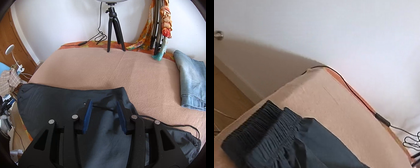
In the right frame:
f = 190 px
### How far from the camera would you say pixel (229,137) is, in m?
Along the camera's viewing axis, pixel (229,137) is 0.162 m out.

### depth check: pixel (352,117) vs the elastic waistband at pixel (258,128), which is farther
Between the elastic waistband at pixel (258,128) and pixel (352,117), the one that lies farther from the camera is pixel (352,117).

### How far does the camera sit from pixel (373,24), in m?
The range from the camera to pixel (373,24) is 0.645 m.

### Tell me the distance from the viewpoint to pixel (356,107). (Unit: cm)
Measured from the camera, pixel (356,107) is 54.4 cm away.

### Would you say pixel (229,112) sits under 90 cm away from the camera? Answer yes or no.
Yes.

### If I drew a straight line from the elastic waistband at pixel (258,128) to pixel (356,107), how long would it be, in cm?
The vector from the elastic waistband at pixel (258,128) to pixel (356,107) has a length of 39.5 cm.

